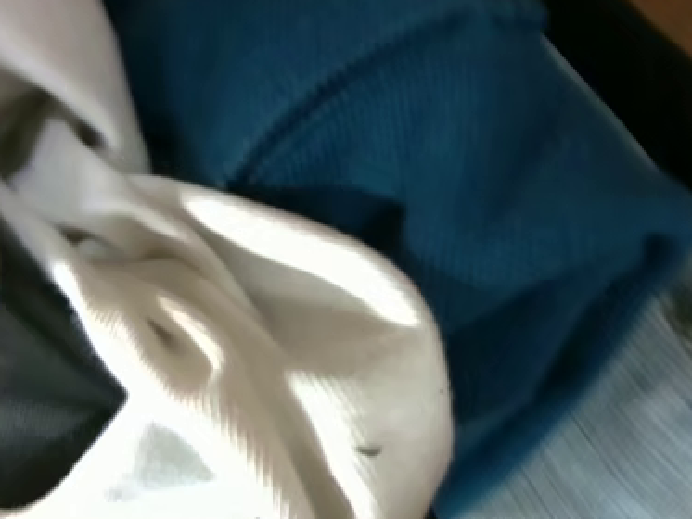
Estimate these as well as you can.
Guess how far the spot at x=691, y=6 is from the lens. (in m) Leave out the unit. 0.182
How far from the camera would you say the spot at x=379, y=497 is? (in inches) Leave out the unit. 2.9
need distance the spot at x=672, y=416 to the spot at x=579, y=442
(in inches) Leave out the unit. 0.7
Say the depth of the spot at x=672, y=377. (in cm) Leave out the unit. 11.9
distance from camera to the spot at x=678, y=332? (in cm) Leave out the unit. 12.1
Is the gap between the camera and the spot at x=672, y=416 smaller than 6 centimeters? no
